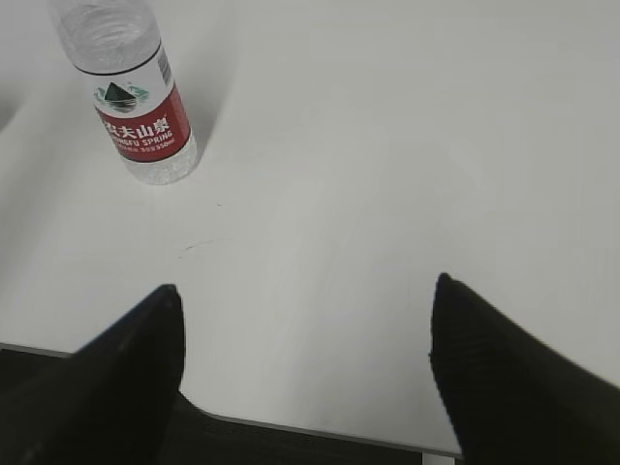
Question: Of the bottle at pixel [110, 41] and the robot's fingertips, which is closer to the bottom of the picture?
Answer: the robot's fingertips

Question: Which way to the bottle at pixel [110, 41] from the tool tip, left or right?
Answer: left

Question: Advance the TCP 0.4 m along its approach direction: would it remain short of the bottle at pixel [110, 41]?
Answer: no

